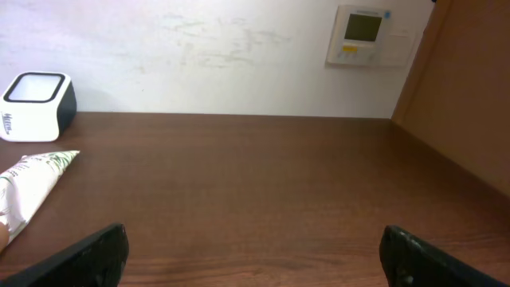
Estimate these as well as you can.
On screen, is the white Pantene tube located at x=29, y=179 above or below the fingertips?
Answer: The white Pantene tube located at x=29, y=179 appears above the fingertips in the photo.
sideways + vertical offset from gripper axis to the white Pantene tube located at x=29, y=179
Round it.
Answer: Shift 28 centimeters to the left and 10 centimeters down.
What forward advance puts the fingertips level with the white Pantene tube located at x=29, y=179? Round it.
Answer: About 19 centimeters, forward only.
